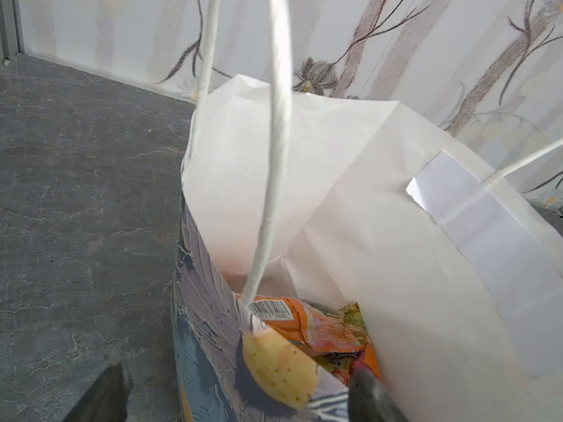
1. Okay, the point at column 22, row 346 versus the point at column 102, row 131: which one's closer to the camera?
the point at column 22, row 346
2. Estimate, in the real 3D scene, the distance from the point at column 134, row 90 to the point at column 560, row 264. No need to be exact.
approximately 22 inches
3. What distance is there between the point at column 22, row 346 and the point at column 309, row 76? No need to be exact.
approximately 22 inches
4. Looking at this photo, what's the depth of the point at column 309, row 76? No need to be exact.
approximately 25 inches
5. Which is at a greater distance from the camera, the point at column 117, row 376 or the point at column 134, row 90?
the point at column 134, row 90
